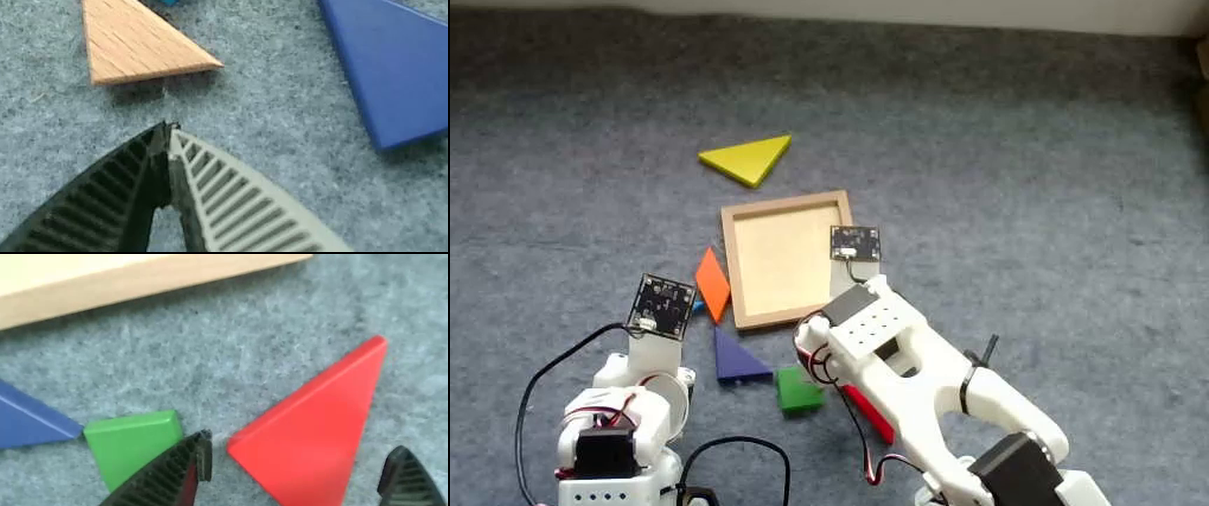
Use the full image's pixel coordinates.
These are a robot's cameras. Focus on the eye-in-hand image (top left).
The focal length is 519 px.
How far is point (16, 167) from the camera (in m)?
0.145
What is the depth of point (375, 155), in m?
0.131
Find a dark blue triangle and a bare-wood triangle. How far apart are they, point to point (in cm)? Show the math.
Dark blue triangle: pixel (428, 68), depth ≈ 12.2 cm
Bare-wood triangle: pixel (130, 32), depth ≈ 13.3 cm
Offset across the image ≈ 7.1 cm
Depth offset = 13.3 - 12.2 = 1.1 cm
Distance = sqrt(offset across the image^2 + depth offset^2) = sqrt(7.1^2 + 1.1^2) = 7.2 cm
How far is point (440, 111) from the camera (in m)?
0.120
